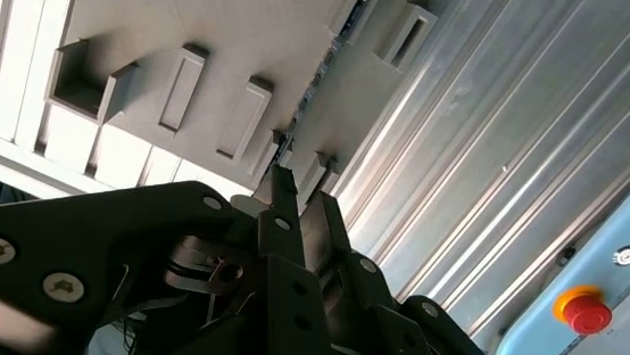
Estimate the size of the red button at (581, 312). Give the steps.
Real size ≈ 3.5 cm
Edges: (571, 289), (591, 334)
Apparent size = sqrt((591 - 571)^2 + (334 - 289)^2) = 49 px
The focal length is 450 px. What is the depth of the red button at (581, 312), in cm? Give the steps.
Distance from the camera = focal length * real size / apparent size = 450 * 3.5 / 49 = 32.1 cm
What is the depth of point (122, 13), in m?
0.283
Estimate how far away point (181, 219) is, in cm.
10.3
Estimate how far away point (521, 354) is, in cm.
37.5
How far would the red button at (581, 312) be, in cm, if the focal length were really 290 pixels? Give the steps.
Distance from the camera = focal length * real size / apparent size = 290 * 3.5 / 49 = 20.7 cm
